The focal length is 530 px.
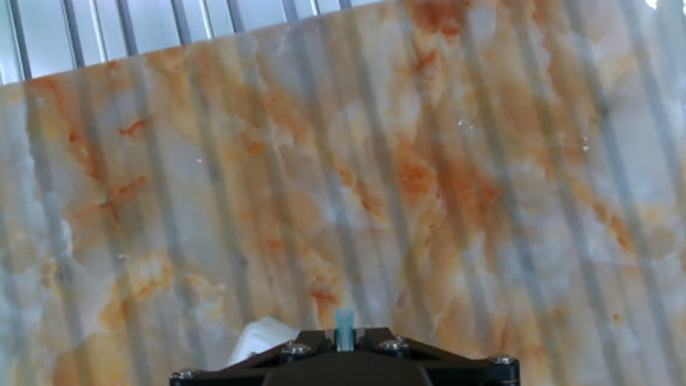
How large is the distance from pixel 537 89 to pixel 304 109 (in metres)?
0.167

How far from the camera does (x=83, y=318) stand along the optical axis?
377mm

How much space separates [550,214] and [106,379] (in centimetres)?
33.0

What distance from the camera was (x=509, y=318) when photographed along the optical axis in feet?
1.215

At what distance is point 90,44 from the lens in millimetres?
396

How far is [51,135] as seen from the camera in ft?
1.278

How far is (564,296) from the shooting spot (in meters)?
0.371

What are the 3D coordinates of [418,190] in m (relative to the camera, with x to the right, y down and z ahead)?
(0.054, -0.002, 0.380)

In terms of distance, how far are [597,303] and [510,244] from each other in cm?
7.1

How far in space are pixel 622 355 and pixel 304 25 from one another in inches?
12.67

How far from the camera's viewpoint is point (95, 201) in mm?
385

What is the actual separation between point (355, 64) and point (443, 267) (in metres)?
0.158

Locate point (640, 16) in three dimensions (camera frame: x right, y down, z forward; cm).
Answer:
(21.5, -12.8, 38.8)

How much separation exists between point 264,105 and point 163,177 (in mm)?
88

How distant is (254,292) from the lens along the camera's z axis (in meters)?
0.376

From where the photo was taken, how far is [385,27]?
1.284ft

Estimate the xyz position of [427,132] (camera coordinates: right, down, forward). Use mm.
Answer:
(61, -43, 384)

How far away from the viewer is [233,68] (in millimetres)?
391
